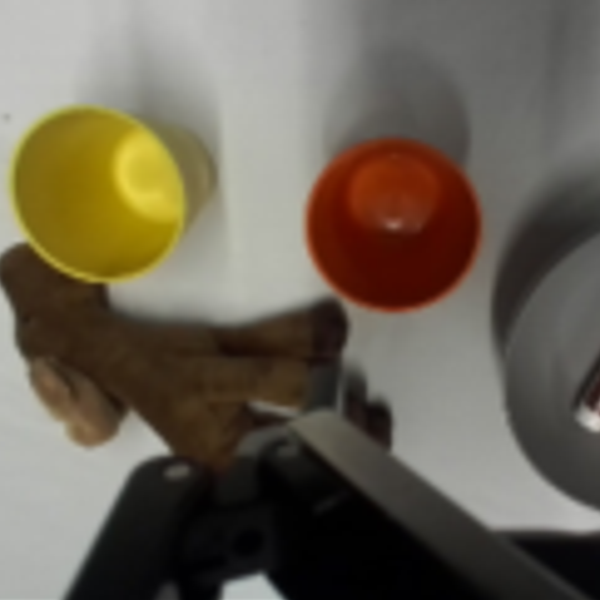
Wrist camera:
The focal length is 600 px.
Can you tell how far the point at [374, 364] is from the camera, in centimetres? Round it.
~37 centimetres.
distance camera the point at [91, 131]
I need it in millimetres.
~314 millimetres.
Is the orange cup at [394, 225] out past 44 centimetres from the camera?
No.
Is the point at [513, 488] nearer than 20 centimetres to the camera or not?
No.
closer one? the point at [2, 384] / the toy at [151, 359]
The toy at [151, 359].
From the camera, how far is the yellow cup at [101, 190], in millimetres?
~342 millimetres.
